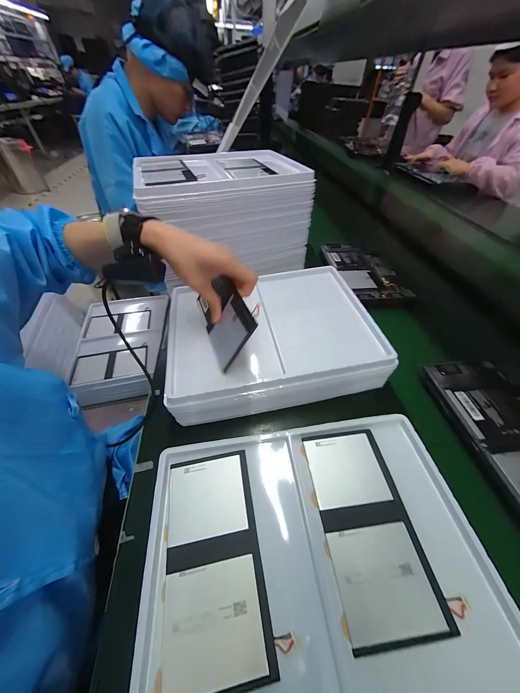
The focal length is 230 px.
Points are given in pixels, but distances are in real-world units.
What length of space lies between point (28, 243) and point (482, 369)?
2.226 feet

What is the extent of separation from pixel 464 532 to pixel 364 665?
5.85 inches

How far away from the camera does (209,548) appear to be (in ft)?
0.763

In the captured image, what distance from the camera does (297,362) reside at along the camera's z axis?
330 mm

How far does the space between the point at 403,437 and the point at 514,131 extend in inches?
64.88

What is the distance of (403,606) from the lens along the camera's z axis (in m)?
0.202

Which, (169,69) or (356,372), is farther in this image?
(169,69)

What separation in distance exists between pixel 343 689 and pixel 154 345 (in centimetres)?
65.3

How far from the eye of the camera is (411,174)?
122.3 cm

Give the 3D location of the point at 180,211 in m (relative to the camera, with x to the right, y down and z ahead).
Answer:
(-0.137, -0.232, 0.397)

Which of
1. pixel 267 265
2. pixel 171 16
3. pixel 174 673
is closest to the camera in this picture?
pixel 174 673

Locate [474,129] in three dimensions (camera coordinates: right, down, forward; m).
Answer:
(1.142, -1.157, 1.232)

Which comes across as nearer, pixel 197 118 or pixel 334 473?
pixel 334 473

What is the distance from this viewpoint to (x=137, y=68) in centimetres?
66.2

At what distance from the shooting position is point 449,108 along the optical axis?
4.842ft

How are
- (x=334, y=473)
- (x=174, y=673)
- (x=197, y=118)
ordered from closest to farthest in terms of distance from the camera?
(x=174, y=673)
(x=334, y=473)
(x=197, y=118)

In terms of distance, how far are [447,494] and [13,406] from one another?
437mm

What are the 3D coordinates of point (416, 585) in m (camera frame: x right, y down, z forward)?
(0.143, 0.218, 0.211)

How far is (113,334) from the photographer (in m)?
0.655

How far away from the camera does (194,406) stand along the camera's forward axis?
308mm

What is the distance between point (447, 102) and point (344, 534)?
2414mm

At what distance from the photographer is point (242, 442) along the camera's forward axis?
0.298 metres

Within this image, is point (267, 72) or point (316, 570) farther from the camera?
point (267, 72)
